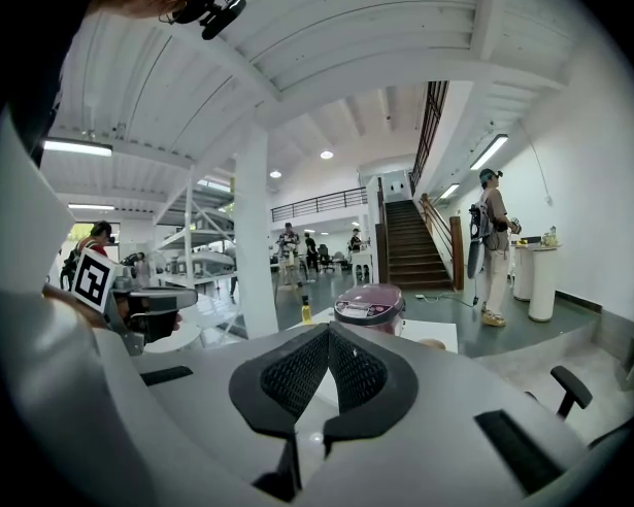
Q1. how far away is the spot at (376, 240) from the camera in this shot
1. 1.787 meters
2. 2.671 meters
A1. 2

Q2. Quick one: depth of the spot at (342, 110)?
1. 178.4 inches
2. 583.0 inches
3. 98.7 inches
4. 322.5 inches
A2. 1

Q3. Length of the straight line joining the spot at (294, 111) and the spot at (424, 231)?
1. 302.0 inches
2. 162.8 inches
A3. 2

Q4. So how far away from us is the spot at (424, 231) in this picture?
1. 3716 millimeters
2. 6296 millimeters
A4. 1

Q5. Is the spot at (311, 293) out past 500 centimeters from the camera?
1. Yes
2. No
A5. 2

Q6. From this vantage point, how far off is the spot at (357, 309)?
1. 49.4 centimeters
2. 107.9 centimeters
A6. 1

